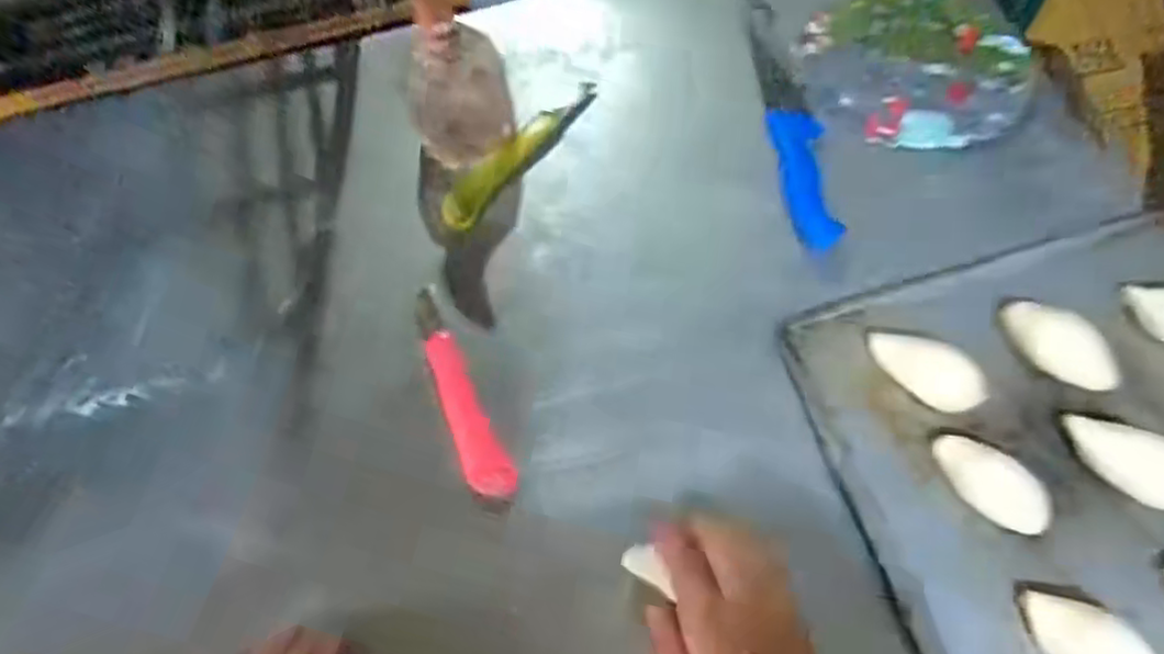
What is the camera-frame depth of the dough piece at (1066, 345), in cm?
51.6
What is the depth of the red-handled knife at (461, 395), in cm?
56.7
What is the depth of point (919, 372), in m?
0.515
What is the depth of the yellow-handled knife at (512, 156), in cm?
64.6
